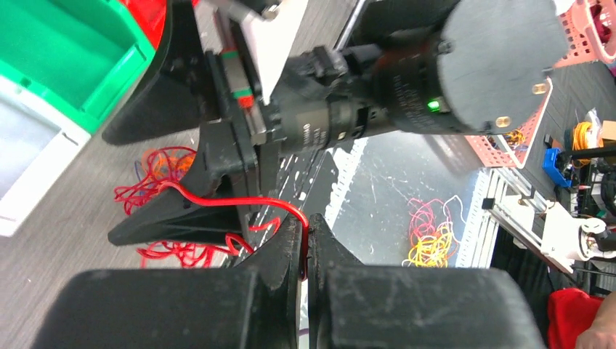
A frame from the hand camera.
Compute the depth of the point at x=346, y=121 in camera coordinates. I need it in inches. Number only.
6.8

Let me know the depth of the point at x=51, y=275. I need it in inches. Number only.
13.0

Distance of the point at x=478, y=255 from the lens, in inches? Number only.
28.4

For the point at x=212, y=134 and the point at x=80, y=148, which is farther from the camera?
point at x=80, y=148

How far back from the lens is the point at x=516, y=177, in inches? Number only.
31.8

